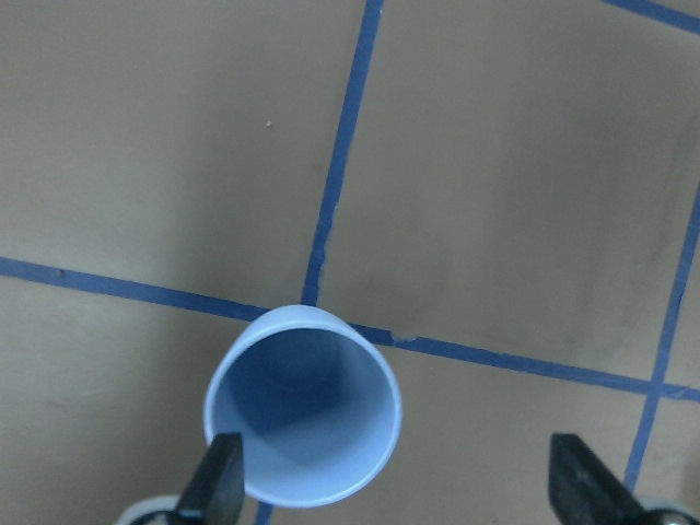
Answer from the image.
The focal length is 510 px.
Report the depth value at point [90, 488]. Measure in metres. Looks like 0.289 metres.
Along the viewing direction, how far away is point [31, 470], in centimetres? It's roughly 28.3 centimetres from the lens.
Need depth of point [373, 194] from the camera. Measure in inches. Looks like 11.6 inches.
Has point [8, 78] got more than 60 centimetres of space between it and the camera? no
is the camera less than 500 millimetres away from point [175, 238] yes
